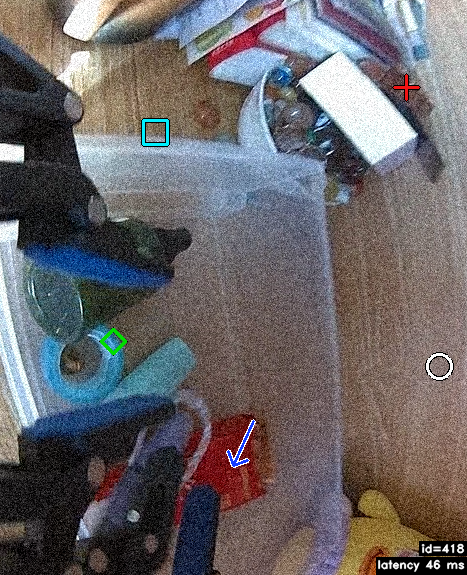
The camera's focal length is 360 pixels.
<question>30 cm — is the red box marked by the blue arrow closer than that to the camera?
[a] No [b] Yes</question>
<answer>[b]</answer>
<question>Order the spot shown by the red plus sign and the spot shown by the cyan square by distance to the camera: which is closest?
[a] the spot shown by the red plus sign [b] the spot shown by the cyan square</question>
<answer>[a]</answer>
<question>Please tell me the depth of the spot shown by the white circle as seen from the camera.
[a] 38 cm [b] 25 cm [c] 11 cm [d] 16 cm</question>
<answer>[b]</answer>
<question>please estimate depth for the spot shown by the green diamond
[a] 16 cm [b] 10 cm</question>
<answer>[a]</answer>
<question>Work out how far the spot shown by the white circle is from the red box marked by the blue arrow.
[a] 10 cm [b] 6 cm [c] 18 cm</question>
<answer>[c]</answer>
